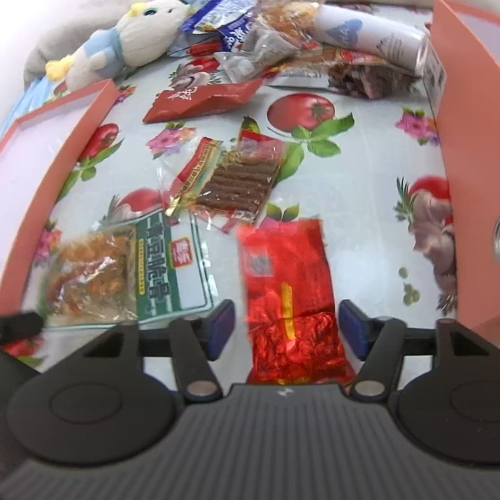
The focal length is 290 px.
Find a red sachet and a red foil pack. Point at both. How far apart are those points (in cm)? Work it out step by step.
Red sachet: pixel (206, 99), depth: about 26.1 cm
Red foil pack: pixel (283, 262), depth: about 15.0 cm
Difference in the image plane: about 17.4 cm
Depth difference = 26.1 - 15.0 = 11.1 cm
Straight-line distance = sqrt(difference in the image plane^2 + depth difference^2) = sqrt(17.4^2 + 11.1^2) = 20.6 cm
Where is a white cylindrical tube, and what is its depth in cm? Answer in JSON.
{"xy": [398, 42], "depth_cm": 25.8}
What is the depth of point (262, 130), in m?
0.257
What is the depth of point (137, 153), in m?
0.264
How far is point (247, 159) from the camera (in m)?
0.225
